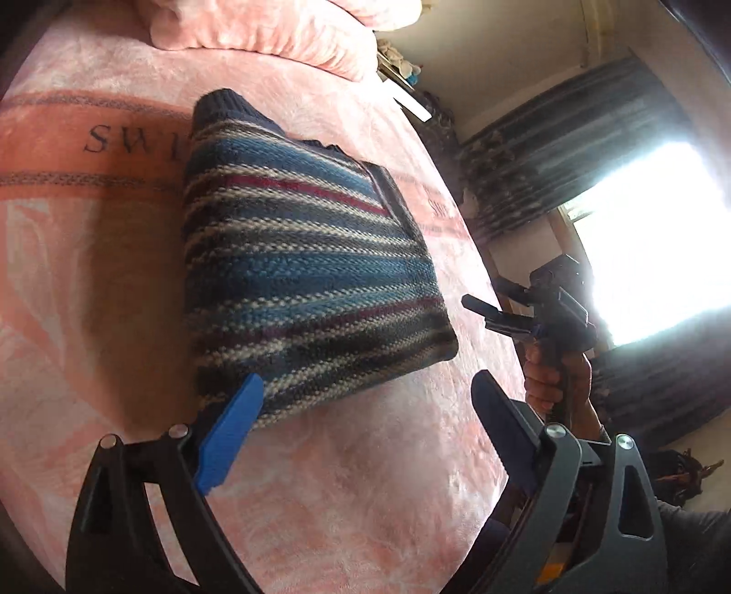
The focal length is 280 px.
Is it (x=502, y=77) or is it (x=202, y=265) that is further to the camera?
(x=502, y=77)

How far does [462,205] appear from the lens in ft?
7.167

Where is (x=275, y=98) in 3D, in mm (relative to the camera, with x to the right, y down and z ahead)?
(-135, -299, 319)

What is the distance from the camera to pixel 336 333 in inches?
7.17

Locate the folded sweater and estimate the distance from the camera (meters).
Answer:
(297, 256), 0.172 meters

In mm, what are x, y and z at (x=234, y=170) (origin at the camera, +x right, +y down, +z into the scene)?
(-83, -81, 147)

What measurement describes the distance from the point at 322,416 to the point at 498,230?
2.387m

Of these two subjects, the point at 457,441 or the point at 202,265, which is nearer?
the point at 202,265

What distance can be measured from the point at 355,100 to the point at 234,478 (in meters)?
0.695

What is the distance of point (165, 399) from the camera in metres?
0.129

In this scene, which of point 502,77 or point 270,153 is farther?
point 502,77

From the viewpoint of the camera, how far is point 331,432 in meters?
0.209

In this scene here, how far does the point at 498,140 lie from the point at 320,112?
7.954 ft

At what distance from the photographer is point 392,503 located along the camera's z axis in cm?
21.6

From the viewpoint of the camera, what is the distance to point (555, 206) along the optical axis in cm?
183.0

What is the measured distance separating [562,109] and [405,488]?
289.0cm

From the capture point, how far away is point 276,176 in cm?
17.3

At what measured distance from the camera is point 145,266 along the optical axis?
145 mm
